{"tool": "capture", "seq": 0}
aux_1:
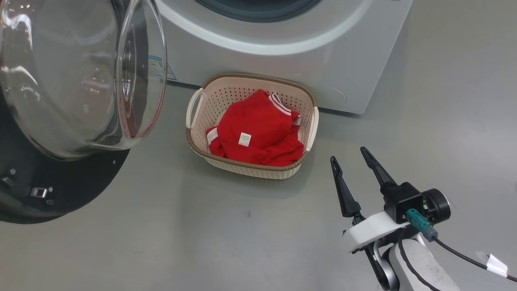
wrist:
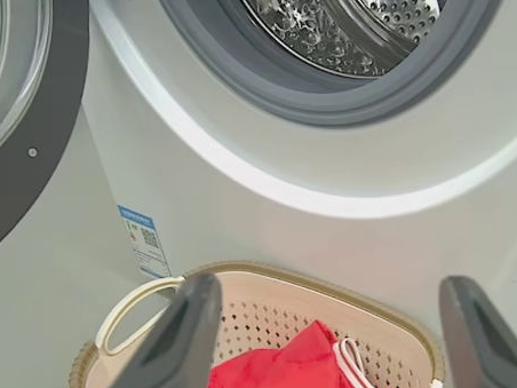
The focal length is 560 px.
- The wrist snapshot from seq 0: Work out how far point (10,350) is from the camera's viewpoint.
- About 759 millimeters
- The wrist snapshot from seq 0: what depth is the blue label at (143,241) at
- About 720 millimeters
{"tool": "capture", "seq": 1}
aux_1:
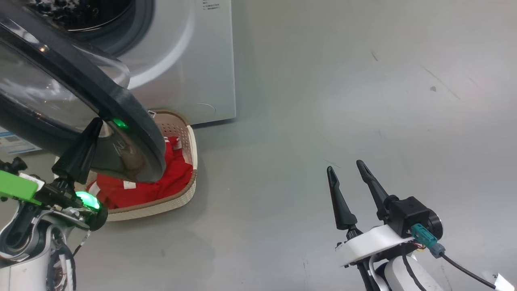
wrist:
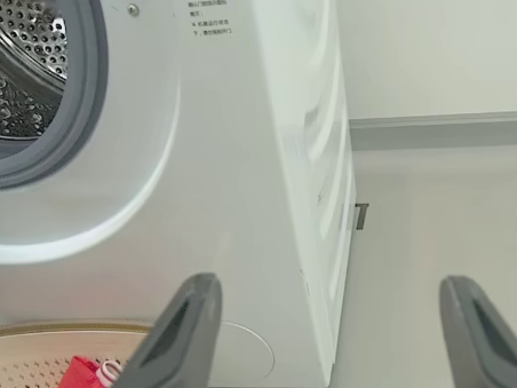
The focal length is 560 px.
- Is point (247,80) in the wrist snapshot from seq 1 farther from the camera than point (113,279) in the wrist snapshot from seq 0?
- No
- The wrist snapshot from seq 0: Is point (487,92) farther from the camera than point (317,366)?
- No
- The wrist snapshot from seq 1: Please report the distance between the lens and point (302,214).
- About 548 millimeters
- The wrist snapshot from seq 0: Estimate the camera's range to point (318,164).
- About 510 millimeters
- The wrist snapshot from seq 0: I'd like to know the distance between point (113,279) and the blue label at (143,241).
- About 182 millimeters
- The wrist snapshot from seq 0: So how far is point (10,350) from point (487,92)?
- About 670 millimeters
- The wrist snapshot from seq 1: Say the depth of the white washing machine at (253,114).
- About 476 millimeters
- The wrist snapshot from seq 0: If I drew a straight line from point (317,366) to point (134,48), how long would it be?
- About 347 millimeters
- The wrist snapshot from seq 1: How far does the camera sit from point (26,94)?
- About 571 millimeters
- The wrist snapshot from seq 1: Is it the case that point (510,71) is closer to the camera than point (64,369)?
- No
